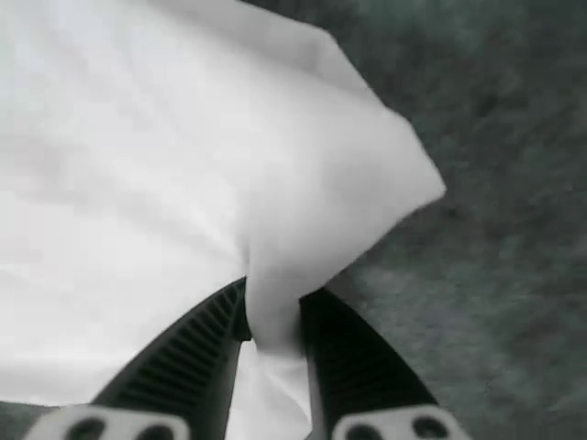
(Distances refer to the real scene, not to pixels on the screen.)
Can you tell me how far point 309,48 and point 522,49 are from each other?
0.175 feet

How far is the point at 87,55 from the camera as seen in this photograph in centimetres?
10.5

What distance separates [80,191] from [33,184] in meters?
0.013

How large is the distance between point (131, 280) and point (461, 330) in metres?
0.114

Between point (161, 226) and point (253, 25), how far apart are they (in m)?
0.063

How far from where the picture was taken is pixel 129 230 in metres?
0.127

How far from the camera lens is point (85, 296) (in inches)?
5.36

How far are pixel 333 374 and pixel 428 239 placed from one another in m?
0.059

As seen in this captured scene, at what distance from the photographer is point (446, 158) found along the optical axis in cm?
11.8

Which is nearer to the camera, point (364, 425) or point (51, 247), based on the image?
point (364, 425)

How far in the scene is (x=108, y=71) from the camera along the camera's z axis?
0.351 ft

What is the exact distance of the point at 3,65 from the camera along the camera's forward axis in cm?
10.4

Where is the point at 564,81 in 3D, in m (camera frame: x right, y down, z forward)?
(0.068, -0.036, 0.107)

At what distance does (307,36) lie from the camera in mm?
102

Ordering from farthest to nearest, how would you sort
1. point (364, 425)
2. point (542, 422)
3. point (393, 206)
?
point (542, 422) → point (393, 206) → point (364, 425)

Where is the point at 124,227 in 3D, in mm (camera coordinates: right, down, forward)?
(-54, 2, 126)

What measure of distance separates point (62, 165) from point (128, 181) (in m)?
0.018

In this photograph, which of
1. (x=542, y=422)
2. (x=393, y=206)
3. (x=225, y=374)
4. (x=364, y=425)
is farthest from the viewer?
(x=542, y=422)

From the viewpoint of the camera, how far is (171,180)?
0.392 ft

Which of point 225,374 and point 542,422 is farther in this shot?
point 542,422

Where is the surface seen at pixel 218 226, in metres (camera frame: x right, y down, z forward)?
(-0.025, 0.002, 0.124)

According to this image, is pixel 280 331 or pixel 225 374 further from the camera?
pixel 280 331

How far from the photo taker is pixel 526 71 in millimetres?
106
